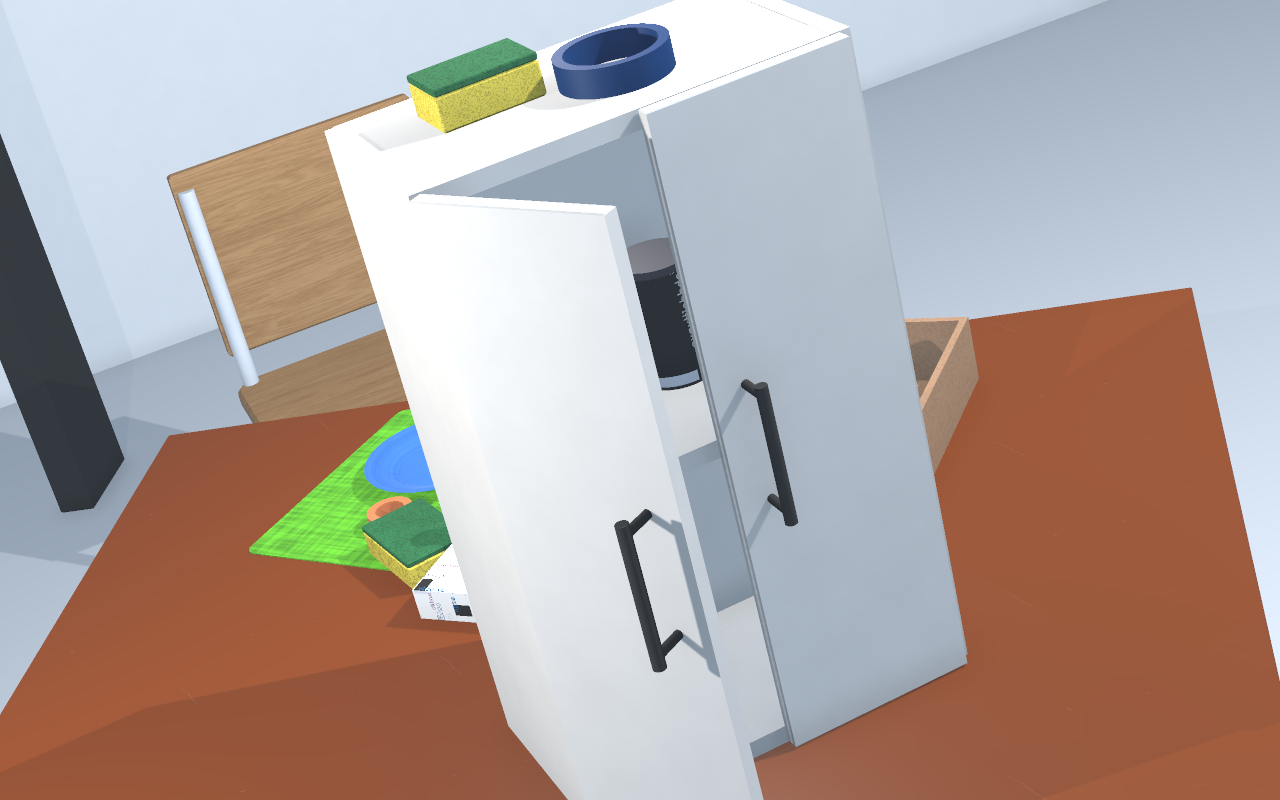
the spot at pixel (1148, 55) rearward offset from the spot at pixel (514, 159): 3.81 meters
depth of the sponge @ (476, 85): 1.67 meters
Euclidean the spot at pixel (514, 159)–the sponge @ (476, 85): 0.10 meters
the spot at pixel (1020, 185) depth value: 4.91 meters
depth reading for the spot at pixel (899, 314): 1.78 meters
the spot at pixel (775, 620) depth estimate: 1.83 meters
